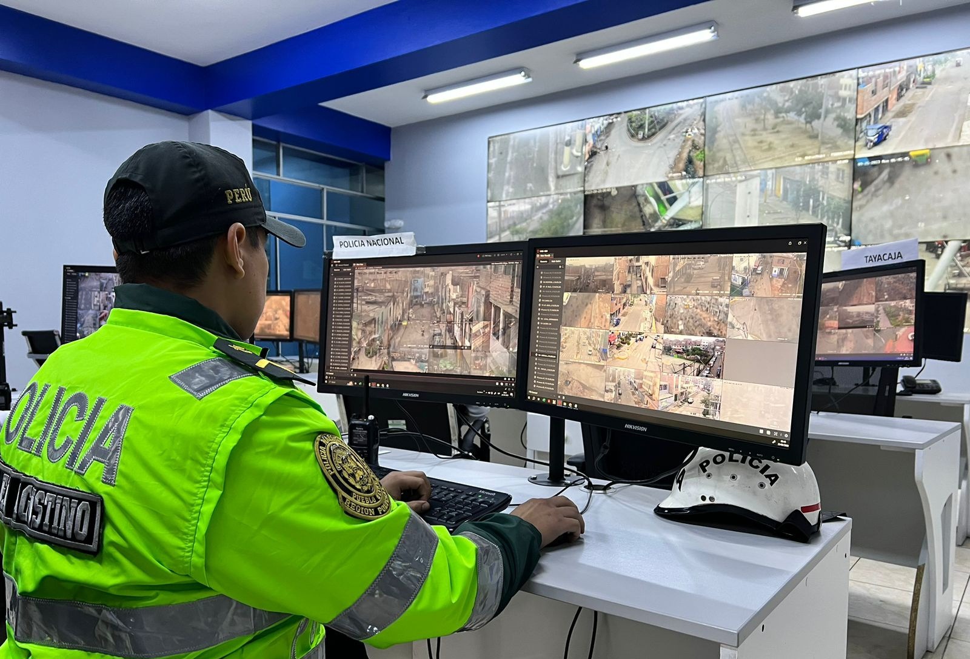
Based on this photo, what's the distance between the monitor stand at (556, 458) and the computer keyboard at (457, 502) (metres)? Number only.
0.3
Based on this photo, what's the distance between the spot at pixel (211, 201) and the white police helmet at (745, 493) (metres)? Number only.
0.9
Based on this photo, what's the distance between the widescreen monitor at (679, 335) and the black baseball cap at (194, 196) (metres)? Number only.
0.8
